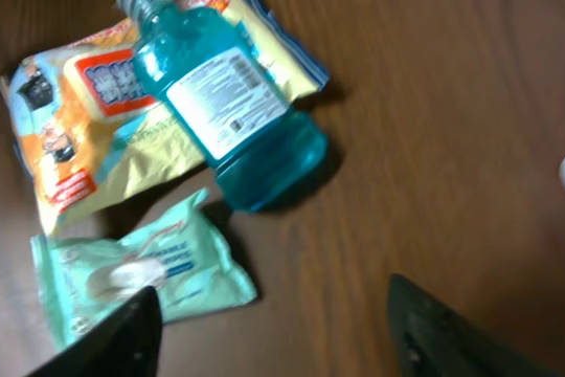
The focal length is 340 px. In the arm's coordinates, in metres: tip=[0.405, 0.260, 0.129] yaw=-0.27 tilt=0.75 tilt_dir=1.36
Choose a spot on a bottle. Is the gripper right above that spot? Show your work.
Bottle: at (262, 142)
Going straight down, the gripper lands at: (274, 305)
Error right in the picture ≈ -0.007 m
Error up in the picture ≈ 0.098 m
Picture right, in the arm's axes = (cos(yaw), sin(yaw)) = (cos(-0.27), sin(-0.27)) = (0.964, -0.267)
Picture up, in the arm's axes = (-sin(yaw), cos(yaw)) = (0.267, 0.964)
Move = error right × picture right + error up × picture up = -0.007 × (0.964, -0.267) + 0.098 × (0.267, 0.964) = (0.019, 0.096) m
Goal = tip + move = (0.405, 0.260) + (0.019, 0.096) = (0.424, 0.356) m
Length of the move = √(0.019² + 0.096²) = 0.098 m
Lined up (within 0.02 m)? 0.098 ≥ 0.02, so no
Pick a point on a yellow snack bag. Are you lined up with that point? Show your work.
Yellow snack bag: at (106, 146)
Going straight down, the gripper lands at: (274, 305)
Error right in the picture ≈ -0.106 m
Error up in the picture ≈ 0.094 m
Picture right, in the arm's axes = (cos(yaw), sin(yaw)) = (cos(-0.27), sin(-0.27)) = (0.964, -0.267)
Picture up, in the arm's axes = (-sin(yaw), cos(yaw)) = (0.267, 0.964)
Move = error right × picture right + error up × picture up = -0.106 × (0.964, -0.267) + 0.094 × (0.267, 0.964) = (-0.077, 0.119) m
Goal = tip + move = (0.405, 0.260) + (-0.077, 0.119) = (0.328, 0.379) m
Length of the move = √((-0.077)² + 0.119²) = 0.142 m
Lined up (within 0.02 m)? 0.142 ≥ 0.02, so no
